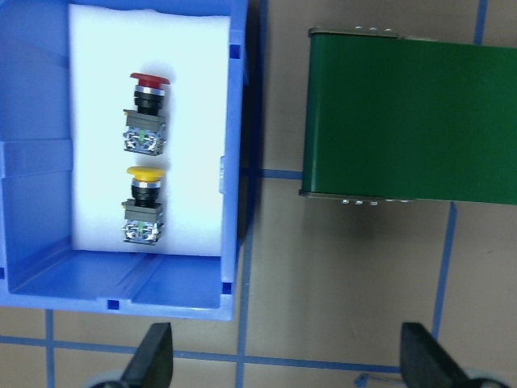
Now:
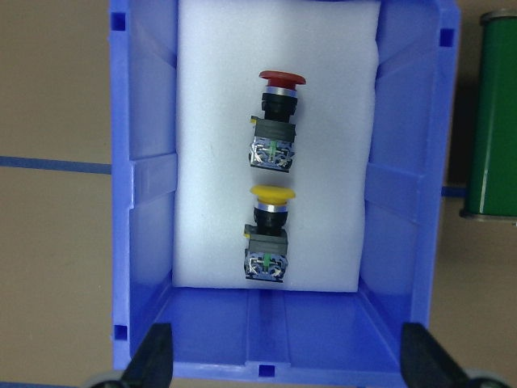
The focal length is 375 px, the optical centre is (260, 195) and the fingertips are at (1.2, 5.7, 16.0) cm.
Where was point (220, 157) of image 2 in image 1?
[108, 142]
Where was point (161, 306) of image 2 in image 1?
[53, 263]
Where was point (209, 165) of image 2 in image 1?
[98, 149]
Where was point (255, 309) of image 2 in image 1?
[132, 266]
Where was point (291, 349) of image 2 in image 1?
[142, 291]
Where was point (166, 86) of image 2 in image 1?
[55, 84]
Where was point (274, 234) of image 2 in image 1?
[147, 206]
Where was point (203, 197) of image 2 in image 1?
[94, 176]
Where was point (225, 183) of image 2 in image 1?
[114, 164]
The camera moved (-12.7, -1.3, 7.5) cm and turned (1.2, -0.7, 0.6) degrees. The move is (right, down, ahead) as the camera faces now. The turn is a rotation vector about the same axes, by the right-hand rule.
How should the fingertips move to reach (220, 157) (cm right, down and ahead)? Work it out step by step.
Match in image 1: (108, 142)
Lens distortion: small
With the camera's turn undone = (108, 142) rotated by (-1.2, 0.7, -0.6) degrees = (113, 152)
Shift in x = 113 - 220 = -107 px
Pixels from centre = 113 - 260 = -147 px
Depth = (focal length * move right - pixels from centre * move ahead) / shift = (375 * (-12.7) - (-147) * 7.5) / (-107) = (-4762.5 - (-1102.5)) / (-107) = -3660 / (-107) = 34.2 cm
Right of the camera = (x - centre x) * depth / focal length = (220 - 260) * 34.2 / 375 = -3.6 cm
Down from the camera = (y - centre y) * depth / focal length = (157 - 195) * 34.2 / 375 = -3.5 cm
From the fingertips = (right, down, depth) - fingertips = (-3.6, -3.5, 34.2) - (1.2, 5.7, 16.0) = (-4.8, -9.2, 18.2) cm
Would the fingertips close on that exact spot? no
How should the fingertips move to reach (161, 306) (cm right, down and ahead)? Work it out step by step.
Match in image 1: (53, 263)
Lens distortion: small
With the camera's turn undone = (53, 263) rotated by (-1.2, 0.7, -0.6) degrees = (59, 273)
Shift in x = 59 - 161 = -102 px
Pixels from centre = 59 - 260 = -201 px
Depth = (focal length * move right - pixels from centre * move ahead) / shift = (375 * (-12.7) - (-201) * 7.5) / (-102) = (-4762.5 - (-1507.5)) / (-102) = -3255 / (-102) = 31.9 cm
Right of the camera = (x - centre x) * depth / focal length = (161 - 260) * 31.9 / 375 = -8.4 cm
Down from the camera = (y - centre y) * depth / focal length = (306 - 195) * 31.9 / 375 = 9.4 cm
From the fingertips = (right, down, depth) - fingertips = (-8.4, 9.4, 31.9) - (1.2, 5.7, 16.0) = (-9.6, 3.7, 15.9) cm
Would the fingertips close on that exact spot? no
